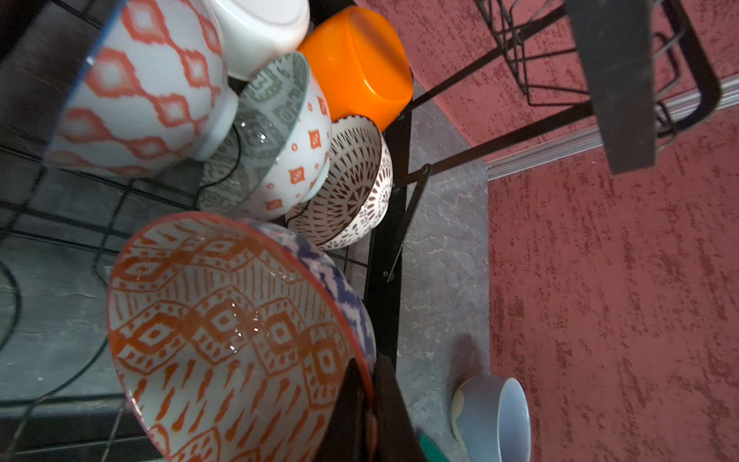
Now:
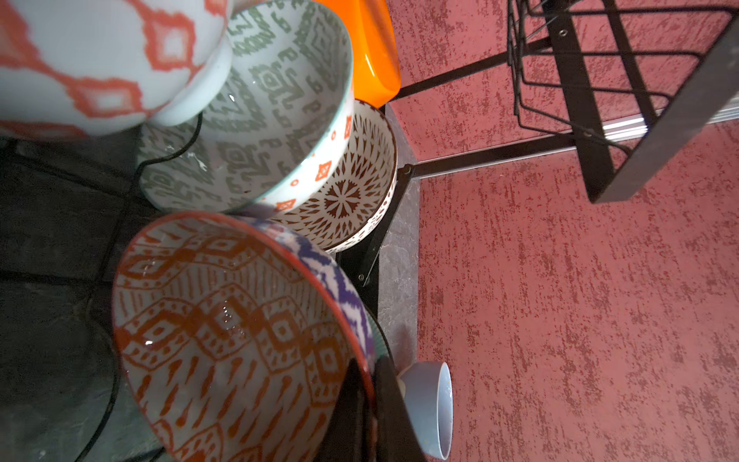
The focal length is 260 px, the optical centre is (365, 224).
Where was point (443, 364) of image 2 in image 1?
[512, 379]
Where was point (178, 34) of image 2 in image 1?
[175, 105]
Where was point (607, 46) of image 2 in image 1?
out of view
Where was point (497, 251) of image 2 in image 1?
[592, 254]
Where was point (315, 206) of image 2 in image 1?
[339, 211]
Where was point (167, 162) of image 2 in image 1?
[217, 185]
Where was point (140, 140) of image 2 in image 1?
[202, 173]
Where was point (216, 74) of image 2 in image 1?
[222, 121]
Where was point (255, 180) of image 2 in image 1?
hidden
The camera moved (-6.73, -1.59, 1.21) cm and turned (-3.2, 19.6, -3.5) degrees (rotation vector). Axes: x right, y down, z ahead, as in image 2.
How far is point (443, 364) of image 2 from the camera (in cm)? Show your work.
Same point in image 1: (512, 379)
Lens distortion: small, but non-square pixels can throw off triangulation
Depth by eye ≈ 41.4 cm
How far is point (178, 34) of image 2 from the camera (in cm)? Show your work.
Same point in image 1: (175, 105)
Lens distortion: small, but non-square pixels can throw off triangulation
Depth by eye ≈ 6.7 cm
